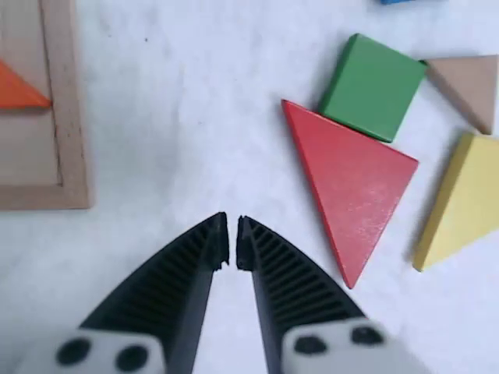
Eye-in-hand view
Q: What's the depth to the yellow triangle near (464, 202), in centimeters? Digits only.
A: 16.6
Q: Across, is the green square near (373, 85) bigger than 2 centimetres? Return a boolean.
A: true
